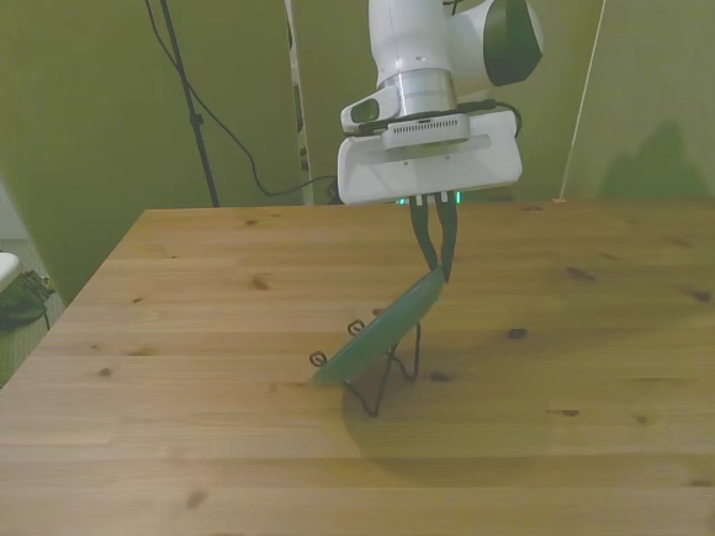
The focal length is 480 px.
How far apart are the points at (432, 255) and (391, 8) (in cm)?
26.6
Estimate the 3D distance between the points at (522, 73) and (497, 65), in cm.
3.2
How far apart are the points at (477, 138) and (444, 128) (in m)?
0.037
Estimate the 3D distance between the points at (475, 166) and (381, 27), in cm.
18.0
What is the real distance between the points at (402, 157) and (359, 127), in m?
0.056
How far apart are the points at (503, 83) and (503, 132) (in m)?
0.101
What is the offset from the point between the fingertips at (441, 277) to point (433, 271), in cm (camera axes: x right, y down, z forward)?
-1.1, -0.7, -1.0
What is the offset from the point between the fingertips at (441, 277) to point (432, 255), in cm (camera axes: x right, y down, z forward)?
-1.2, -2.5, -0.9
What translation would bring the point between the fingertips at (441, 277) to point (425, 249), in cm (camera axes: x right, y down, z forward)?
-1.9, -3.1, -0.8
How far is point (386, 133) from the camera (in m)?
0.513
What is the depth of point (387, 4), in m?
0.506
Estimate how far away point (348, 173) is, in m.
0.523
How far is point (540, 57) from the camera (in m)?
0.555
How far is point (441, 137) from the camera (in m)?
0.517
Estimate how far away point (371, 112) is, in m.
0.508
